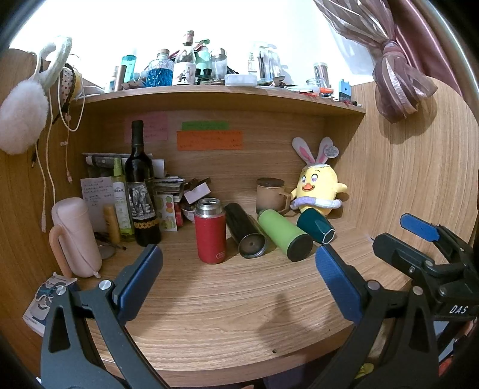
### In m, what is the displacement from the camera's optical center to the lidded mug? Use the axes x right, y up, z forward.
[0.095, -0.007, 0.550]

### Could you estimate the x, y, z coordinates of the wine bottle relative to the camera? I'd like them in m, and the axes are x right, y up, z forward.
[-0.213, 0.006, 0.358]

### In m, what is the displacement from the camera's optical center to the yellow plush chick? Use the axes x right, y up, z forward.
[0.243, 0.016, 0.526]

